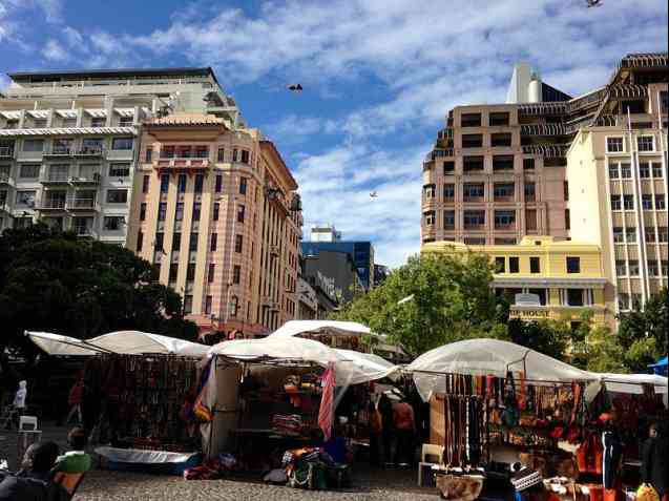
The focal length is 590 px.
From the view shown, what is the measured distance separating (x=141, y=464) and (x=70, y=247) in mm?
17769

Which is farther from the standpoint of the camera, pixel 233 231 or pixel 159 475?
pixel 233 231

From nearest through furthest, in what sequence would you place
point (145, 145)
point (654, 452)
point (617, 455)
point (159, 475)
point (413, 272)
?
point (654, 452) < point (617, 455) < point (159, 475) < point (413, 272) < point (145, 145)

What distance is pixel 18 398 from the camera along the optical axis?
18562 mm

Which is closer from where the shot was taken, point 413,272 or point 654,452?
point 654,452

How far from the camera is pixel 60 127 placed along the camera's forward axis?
2291 inches

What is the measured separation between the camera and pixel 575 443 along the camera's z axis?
1125 centimetres

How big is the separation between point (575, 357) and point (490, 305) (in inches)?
436

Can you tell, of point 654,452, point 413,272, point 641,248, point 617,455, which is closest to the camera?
point 654,452

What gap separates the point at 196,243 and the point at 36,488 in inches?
1874

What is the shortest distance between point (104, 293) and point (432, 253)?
17.6 metres

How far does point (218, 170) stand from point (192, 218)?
4892mm

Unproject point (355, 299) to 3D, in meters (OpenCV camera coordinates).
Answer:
(1.31, 3.07, 36.78)

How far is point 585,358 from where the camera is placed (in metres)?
36.7

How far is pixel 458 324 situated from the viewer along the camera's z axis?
26828 millimetres

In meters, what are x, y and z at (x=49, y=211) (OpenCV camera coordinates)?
(-25.87, -3.53, 53.69)

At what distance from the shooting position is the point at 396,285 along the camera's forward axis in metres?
28.1

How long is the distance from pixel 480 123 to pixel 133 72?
38.5m

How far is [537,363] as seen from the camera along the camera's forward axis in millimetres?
11109

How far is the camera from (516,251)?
157 feet

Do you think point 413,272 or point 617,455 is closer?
point 617,455

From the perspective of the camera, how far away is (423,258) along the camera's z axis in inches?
1175

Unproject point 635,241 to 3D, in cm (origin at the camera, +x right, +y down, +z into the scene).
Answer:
(2371, -74, 4647)
